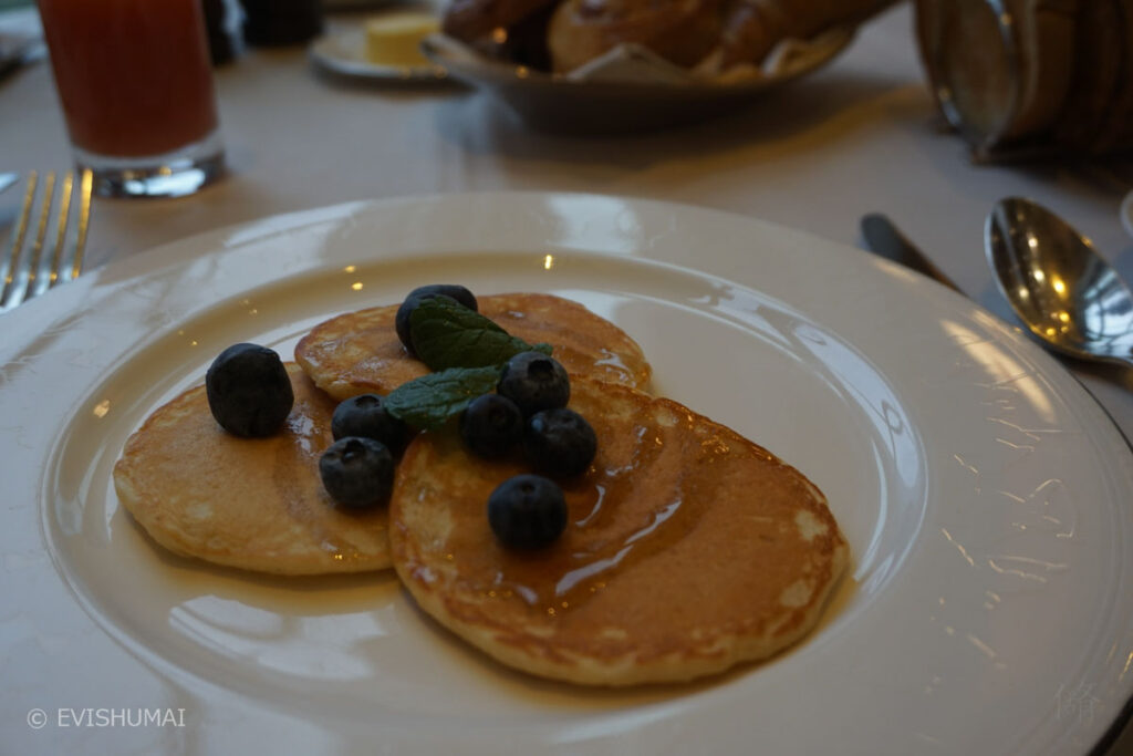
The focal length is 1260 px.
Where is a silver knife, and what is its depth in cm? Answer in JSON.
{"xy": [898, 248], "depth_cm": 36.7}
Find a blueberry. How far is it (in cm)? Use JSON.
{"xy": [249, 390], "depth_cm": 28.6}
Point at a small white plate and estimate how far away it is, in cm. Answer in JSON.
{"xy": [361, 68], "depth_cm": 52.1}
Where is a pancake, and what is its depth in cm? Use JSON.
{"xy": [624, 549], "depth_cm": 26.4}
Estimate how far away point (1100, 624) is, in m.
0.242
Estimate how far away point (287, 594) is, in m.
0.266
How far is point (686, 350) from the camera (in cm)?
32.7
